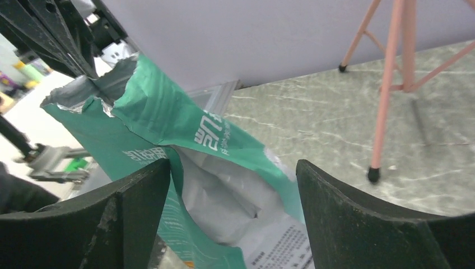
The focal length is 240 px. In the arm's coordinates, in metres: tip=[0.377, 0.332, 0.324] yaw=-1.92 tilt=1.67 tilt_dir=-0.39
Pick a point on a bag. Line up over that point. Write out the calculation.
Bag: pixel (241, 202)
Spot straight below the gripper: (253, 192)
Gap right in the picture ≈ -0.011 m
Gap up in the picture ≈ -0.001 m
Picture right, in the arm's axes = (cos(yaw), sin(yaw)) = (cos(-1.92), sin(-1.92)) = (-0.342, -0.940)
Picture up, in the arm's axes = (-sin(yaw), cos(yaw)) = (0.940, -0.342)
Move = gap right × picture right + gap up × picture up = -0.011 × (-0.342, -0.940) + (-0.001) × (0.940, -0.342) = (0.003, 0.011) m
New position = tip + move = (0.377, 0.332) + (0.003, 0.011) = (0.380, 0.343) m
Distance to move = √(0.003² + 0.011²) = 0.011 m
Already lined up (within 0.02 m)? 0.011 < 0.02, so yes
